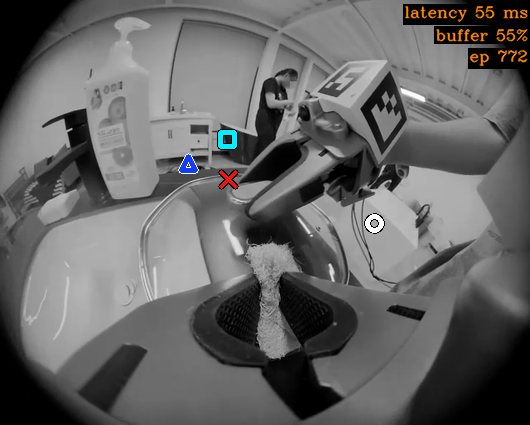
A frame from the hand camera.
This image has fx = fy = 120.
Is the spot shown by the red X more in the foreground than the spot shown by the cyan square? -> Yes
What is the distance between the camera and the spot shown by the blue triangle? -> Approximately 183.4 centimeters
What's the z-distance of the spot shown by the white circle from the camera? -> Approximately 96.5 centimeters
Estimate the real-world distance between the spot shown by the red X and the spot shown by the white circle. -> Approximately 128.0 centimeters
